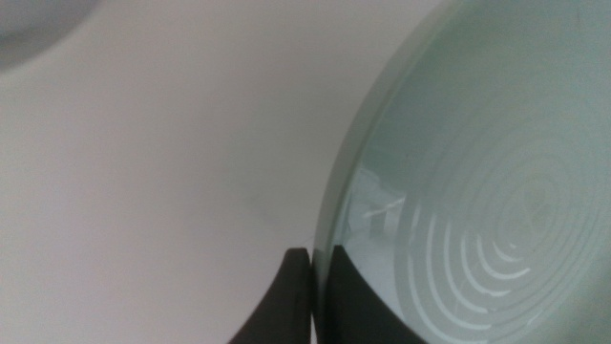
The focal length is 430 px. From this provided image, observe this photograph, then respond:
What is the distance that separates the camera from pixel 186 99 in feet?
0.73

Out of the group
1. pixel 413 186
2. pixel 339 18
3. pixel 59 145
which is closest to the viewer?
pixel 413 186

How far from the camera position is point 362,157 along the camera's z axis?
14.0 centimetres

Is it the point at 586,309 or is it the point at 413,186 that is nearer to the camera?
the point at 413,186

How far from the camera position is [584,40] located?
0.493ft

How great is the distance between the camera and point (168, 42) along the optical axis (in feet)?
0.71

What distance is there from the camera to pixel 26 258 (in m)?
0.21

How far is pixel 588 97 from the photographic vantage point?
0.519ft

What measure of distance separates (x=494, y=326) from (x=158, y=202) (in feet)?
0.55

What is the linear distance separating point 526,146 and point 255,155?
0.432 ft

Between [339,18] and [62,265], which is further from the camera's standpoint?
[339,18]

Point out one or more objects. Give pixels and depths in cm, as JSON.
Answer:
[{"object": "mint green bowl", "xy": [477, 192], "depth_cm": 15.3}]

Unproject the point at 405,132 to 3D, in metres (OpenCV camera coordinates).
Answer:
(0.032, -0.013, 0.138)

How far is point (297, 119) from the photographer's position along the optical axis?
0.24 metres

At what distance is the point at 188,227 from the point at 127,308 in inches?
2.00

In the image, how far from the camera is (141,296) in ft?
0.74

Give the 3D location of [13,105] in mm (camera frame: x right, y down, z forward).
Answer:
(-137, -31, 204)

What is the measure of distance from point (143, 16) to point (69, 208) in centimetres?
10.1
